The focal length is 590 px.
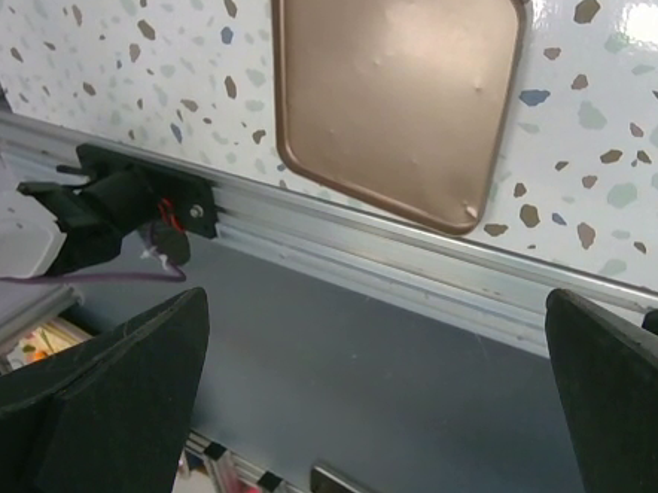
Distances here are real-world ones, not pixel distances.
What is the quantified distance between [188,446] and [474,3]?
0.828 m

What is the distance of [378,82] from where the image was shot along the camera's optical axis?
1.377ft

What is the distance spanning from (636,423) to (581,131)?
11.78 inches

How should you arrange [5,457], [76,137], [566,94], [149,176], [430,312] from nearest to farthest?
[5,457], [566,94], [430,312], [149,176], [76,137]

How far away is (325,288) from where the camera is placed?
1.905ft

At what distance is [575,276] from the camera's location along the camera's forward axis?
411 millimetres

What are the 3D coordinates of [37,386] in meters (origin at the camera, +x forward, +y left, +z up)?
(0.090, 0.042, -0.021)

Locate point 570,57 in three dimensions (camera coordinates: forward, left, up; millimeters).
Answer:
(334, -144, 113)

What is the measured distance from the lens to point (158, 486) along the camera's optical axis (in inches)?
4.76

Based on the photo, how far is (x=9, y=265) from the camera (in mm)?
502

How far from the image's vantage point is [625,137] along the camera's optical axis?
0.339 metres

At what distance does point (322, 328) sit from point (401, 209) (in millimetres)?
202

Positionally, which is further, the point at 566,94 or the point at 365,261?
the point at 365,261

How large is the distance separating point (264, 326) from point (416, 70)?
381mm

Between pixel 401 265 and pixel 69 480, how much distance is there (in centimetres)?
42.8

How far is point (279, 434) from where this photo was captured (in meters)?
0.808

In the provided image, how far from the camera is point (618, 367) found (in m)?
0.100

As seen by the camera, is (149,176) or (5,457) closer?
(5,457)

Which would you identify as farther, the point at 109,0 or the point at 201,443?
the point at 201,443

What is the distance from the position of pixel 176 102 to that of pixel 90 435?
1.664 ft

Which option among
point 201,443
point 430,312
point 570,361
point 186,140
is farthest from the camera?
point 201,443

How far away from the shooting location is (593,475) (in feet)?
0.374

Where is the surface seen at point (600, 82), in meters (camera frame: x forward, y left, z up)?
(0.331, -0.161, 0.097)
